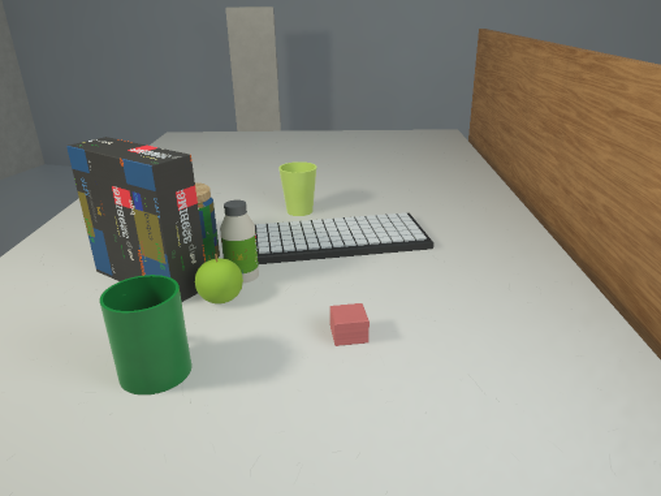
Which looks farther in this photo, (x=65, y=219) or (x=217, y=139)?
(x=217, y=139)

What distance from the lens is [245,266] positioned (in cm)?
73.2

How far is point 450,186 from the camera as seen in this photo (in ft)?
3.626

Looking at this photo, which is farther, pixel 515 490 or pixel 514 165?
pixel 514 165

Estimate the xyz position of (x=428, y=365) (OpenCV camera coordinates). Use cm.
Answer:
(10.7, 12.7, 56.7)

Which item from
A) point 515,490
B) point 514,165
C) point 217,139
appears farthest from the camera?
point 217,139

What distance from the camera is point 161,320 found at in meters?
0.510

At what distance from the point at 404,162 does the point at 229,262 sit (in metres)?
0.709

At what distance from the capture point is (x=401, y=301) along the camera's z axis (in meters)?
0.689

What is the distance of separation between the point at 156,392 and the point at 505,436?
13.44 inches

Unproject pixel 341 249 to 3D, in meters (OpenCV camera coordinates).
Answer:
(0.017, 0.002, 0.805)

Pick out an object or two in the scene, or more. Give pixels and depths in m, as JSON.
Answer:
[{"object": "bottle", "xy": [240, 240], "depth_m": 0.714}, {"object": "keyboard", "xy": [338, 237], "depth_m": 0.837}, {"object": "mug", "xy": [147, 333], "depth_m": 0.506}, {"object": "block", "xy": [349, 324], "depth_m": 0.591}]

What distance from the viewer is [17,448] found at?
1.555 feet

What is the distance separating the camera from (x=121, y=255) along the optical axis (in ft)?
2.370

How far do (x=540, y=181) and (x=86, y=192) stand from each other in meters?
0.798

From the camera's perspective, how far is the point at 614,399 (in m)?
0.513

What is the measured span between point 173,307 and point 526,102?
88.4cm

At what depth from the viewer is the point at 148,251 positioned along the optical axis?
67.9cm
